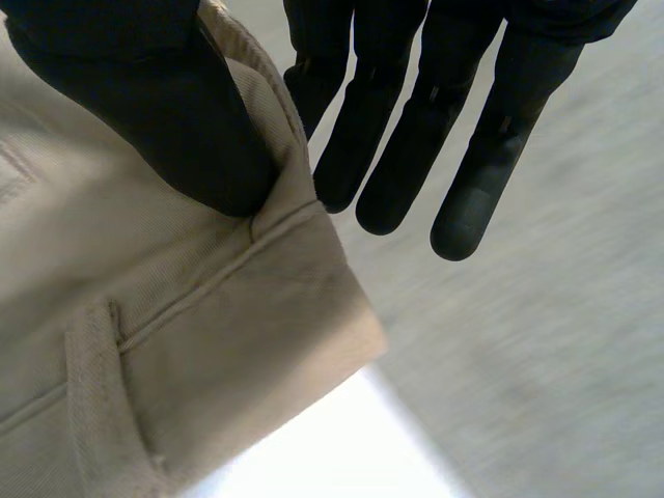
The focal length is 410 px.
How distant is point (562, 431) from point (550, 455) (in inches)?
1.52

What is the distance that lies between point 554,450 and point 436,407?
0.16m

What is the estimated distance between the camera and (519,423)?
55.0 cm

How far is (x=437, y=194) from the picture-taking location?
1.922 feet

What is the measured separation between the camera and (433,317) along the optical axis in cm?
59.2

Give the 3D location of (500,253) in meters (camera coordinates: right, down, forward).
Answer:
(0.234, 0.011, 0.554)

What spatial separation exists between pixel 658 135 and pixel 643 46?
10.8 cm

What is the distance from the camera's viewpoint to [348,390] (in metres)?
0.57

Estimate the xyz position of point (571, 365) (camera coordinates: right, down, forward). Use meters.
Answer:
(0.314, 0.155, 0.524)

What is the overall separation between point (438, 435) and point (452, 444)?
23mm

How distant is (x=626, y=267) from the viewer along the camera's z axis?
1.633ft

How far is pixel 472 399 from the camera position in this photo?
1.882ft

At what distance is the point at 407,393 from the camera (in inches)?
24.02

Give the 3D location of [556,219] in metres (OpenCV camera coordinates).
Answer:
(0.296, -0.034, 0.526)

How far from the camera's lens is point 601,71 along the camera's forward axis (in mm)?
501

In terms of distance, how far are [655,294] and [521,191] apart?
0.20m

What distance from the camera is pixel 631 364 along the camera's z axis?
49.8 centimetres
